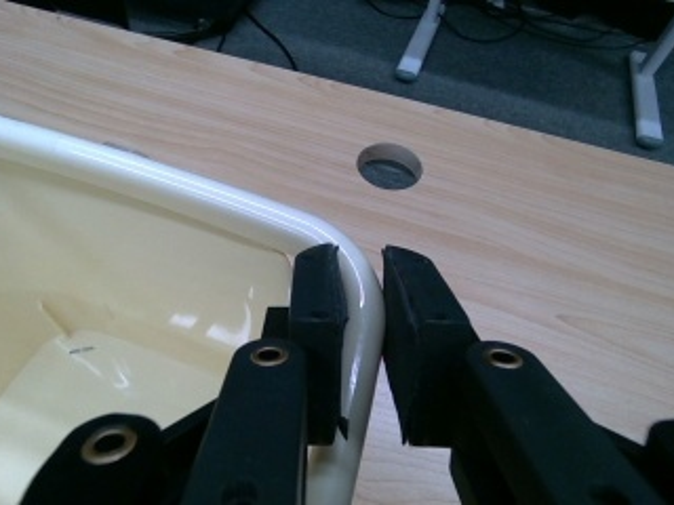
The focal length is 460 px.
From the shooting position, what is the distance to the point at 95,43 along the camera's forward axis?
41.3 centimetres

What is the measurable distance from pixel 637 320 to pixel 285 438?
1.011 ft

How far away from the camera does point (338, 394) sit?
0.251ft

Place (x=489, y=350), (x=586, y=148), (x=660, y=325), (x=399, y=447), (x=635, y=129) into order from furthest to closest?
1. (x=635, y=129)
2. (x=586, y=148)
3. (x=660, y=325)
4. (x=399, y=447)
5. (x=489, y=350)

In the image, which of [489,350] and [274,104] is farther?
[274,104]

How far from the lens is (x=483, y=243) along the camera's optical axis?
31.7 cm

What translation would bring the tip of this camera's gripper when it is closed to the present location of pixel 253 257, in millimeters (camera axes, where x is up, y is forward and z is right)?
(5, 41, -33)

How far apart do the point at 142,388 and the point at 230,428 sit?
0.202 meters

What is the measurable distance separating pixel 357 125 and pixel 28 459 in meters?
0.309

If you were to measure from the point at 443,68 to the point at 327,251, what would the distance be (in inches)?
64.30

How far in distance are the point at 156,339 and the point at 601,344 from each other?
0.846 ft

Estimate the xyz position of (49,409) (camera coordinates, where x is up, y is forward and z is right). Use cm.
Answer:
(-7.8, 22.0, -14.3)

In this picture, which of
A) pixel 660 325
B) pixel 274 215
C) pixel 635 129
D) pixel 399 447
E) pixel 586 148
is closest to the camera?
pixel 274 215

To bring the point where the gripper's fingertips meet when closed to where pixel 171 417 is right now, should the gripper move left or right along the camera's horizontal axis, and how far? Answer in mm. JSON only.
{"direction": "left", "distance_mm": 87}

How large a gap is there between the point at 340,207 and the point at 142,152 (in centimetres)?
15.6

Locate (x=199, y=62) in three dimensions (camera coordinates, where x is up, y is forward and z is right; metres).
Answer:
(0.173, 0.409, -0.125)

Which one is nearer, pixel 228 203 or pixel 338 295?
pixel 338 295

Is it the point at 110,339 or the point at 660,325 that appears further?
the point at 660,325

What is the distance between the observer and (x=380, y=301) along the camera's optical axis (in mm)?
96

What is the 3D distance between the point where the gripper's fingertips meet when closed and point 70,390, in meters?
0.191

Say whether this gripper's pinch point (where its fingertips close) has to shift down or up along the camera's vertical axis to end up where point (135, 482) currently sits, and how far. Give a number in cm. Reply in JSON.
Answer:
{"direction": "down", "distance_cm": 1.9}

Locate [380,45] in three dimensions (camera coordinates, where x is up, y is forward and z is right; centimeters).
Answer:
(73.0, 161.3, 15.1)

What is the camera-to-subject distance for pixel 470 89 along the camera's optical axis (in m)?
1.502

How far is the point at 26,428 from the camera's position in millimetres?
215

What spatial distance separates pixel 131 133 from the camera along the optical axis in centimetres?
35.0

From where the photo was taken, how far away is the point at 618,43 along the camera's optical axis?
174.9 cm

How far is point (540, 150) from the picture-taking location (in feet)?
1.234
